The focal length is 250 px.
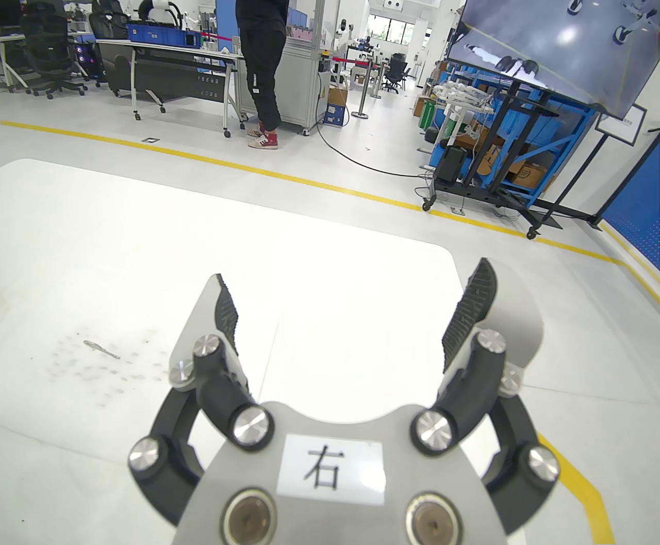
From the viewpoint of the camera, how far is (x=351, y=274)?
1.349ft

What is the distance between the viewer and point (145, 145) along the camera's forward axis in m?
2.134

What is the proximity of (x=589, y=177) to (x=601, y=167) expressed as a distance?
12.1 cm

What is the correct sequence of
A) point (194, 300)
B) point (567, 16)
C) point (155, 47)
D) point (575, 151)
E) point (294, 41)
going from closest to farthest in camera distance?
point (194, 300), point (567, 16), point (155, 47), point (575, 151), point (294, 41)

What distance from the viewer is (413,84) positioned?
6.092 meters

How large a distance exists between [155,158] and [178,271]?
2304mm

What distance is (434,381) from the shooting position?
1.000 ft

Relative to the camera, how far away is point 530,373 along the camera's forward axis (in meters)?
1.120

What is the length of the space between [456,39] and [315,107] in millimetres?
1978

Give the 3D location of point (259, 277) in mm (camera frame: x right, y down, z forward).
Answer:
(-119, 27, 370)

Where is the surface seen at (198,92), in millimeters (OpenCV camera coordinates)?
(-1462, -1734, 2420)

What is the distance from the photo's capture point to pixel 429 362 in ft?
1.058

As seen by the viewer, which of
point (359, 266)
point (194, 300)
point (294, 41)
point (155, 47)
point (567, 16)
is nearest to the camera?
point (194, 300)

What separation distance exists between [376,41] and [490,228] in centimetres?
585.6

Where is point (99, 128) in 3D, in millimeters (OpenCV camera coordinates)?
(-2418, -1311, 2229)

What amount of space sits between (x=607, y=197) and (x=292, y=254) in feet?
11.312

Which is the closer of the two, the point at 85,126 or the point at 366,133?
the point at 85,126

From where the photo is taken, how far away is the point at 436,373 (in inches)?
12.33

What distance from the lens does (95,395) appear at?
0.222 meters

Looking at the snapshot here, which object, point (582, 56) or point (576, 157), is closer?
point (582, 56)

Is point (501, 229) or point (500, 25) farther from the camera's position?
point (501, 229)

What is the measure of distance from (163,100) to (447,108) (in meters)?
3.792

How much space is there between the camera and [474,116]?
2.900 meters
